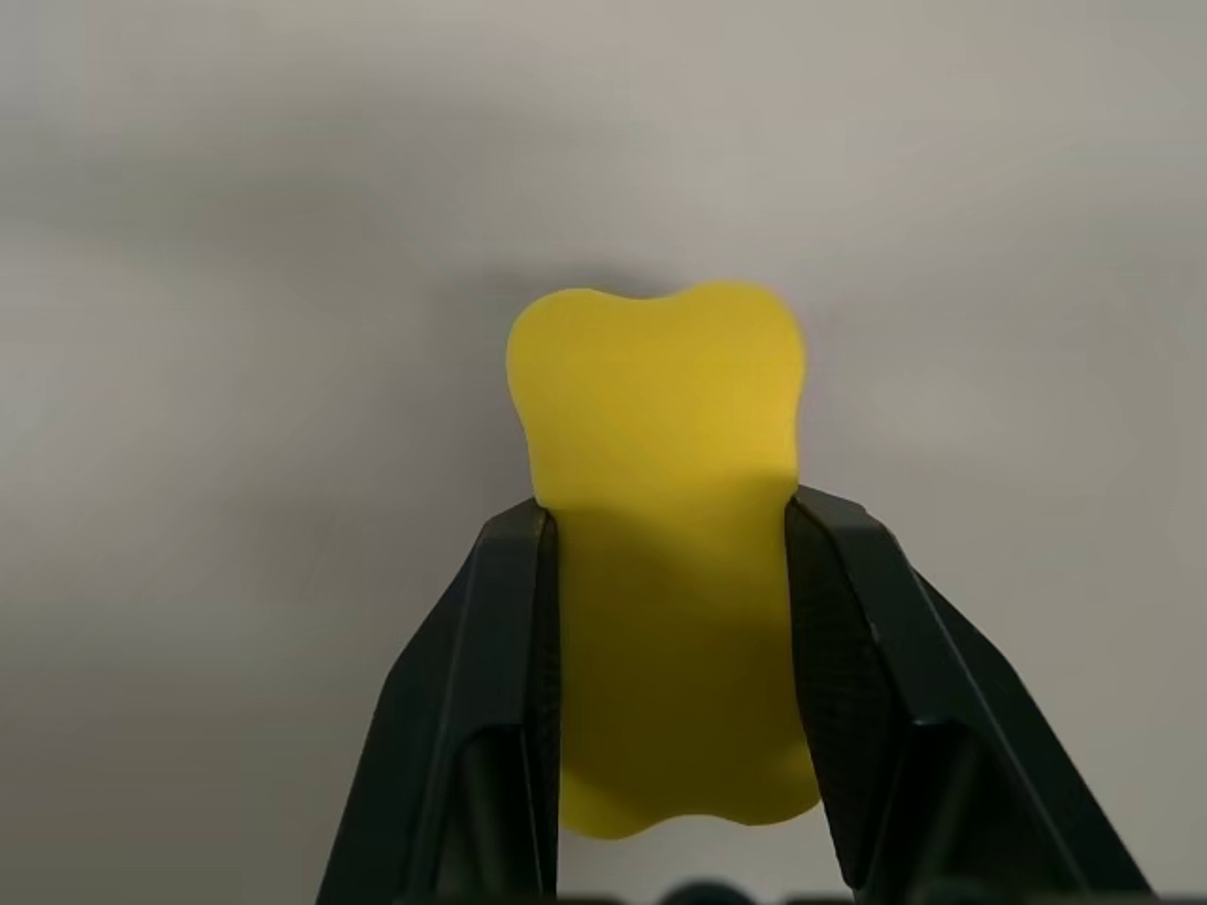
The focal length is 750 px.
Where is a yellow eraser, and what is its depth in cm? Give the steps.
Location: (655, 404)
Opposite edges: (653, 301), (676, 815)
Span in pixels = sqrt((676 - 653)^2 + (815 - 301)^2) = 515 px
Physical span: about 6.0 cm
Distance from the camera = focal length * physical span / span in pixels = 750 * 6.0 / 515 = 8.7 cm
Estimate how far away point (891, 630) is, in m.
0.07
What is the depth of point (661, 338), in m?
0.09
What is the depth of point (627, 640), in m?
0.09
